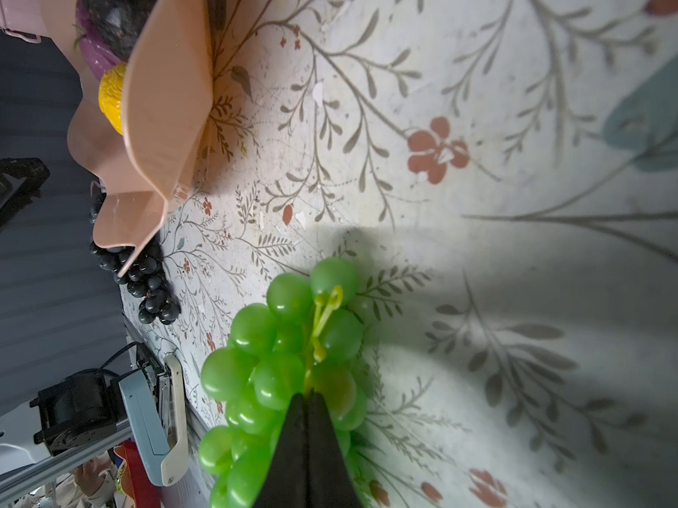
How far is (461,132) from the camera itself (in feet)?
0.283

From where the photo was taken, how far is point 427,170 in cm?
9.5

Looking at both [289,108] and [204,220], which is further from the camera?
[204,220]

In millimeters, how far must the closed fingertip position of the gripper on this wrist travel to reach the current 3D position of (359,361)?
42

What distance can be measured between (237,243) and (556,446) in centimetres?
17.5

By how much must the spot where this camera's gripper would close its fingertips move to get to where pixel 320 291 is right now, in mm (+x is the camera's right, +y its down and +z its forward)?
(4, -35, 17)

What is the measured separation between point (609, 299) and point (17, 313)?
2.859 ft

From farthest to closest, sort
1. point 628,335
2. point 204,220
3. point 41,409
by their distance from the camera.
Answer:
point 41,409 > point 204,220 > point 628,335

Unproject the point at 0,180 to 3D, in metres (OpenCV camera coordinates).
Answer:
(-0.203, -0.041, 0.148)

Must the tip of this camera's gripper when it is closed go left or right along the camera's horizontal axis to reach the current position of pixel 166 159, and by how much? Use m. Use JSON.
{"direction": "left", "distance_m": 0.061}

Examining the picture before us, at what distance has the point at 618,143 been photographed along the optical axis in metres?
0.067

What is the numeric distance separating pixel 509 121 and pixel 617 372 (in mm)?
62

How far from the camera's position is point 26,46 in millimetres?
494

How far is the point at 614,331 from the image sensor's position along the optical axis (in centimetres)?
7.3

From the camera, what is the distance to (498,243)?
86 millimetres

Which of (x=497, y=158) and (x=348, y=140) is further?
(x=348, y=140)

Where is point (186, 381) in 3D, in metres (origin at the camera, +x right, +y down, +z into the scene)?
(-0.194, 0.151, 0.345)

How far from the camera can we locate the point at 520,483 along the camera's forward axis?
3.71 inches

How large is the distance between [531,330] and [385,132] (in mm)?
72

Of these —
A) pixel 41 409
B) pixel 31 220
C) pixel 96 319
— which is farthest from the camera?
pixel 96 319

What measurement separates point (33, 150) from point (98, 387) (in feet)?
1.609

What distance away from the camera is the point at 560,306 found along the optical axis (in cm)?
7.9

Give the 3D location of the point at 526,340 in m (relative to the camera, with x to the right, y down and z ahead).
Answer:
(0.051, 0.022, 0.086)

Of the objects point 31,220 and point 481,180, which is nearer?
point 481,180

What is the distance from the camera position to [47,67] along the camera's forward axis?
0.520m

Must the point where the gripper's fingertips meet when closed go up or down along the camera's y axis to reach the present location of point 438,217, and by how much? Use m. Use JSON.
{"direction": "up", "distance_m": 0.059}

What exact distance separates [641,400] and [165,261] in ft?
1.210
